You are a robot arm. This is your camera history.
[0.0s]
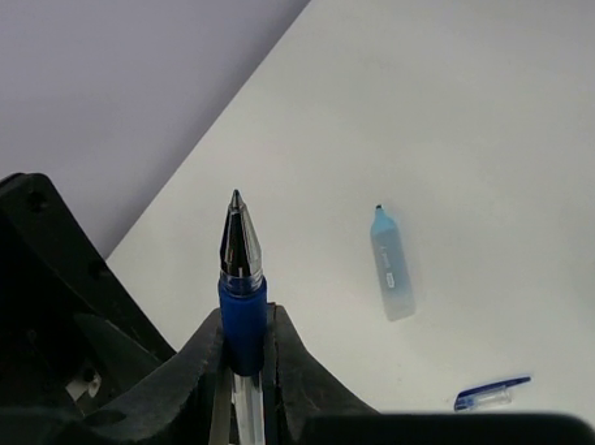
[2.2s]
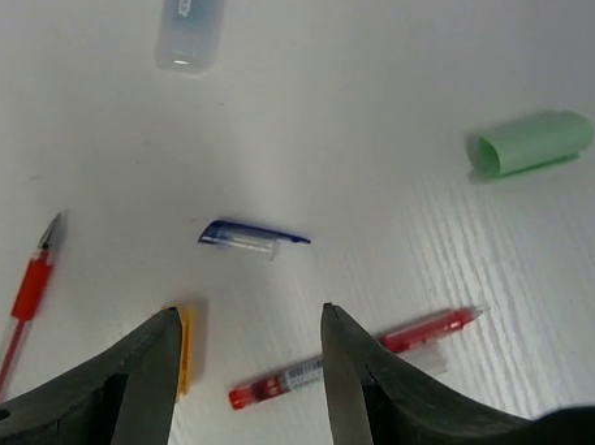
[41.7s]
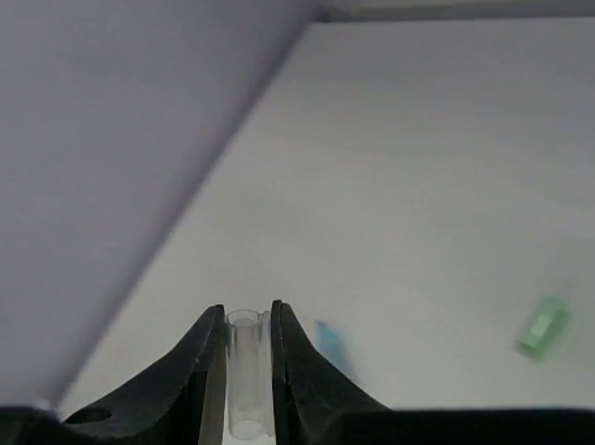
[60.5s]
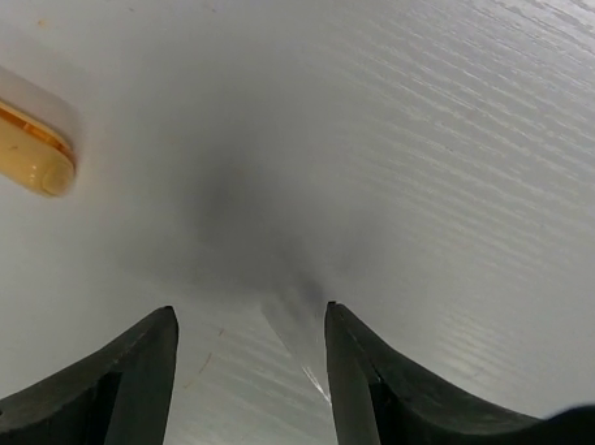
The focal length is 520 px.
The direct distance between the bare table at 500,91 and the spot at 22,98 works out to one hundred forty-one millimetres.
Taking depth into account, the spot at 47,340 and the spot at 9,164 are seventy-four millimetres apart.
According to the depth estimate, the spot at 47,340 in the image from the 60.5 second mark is one hundred eighty-four millimetres from the camera.
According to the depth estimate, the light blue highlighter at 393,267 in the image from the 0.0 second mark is four hundred three millimetres from the camera.
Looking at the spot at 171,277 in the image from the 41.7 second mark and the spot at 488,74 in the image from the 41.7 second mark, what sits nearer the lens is the spot at 488,74 in the image from the 41.7 second mark.
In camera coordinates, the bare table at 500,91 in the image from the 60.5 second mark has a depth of one hundred forty-two millimetres.
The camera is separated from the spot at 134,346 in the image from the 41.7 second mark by six hundred thirty-three millimetres.
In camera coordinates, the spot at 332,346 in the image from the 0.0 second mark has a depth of four hundred fifteen millimetres.
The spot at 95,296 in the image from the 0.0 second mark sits one hundred seventy-nine millimetres from the camera.
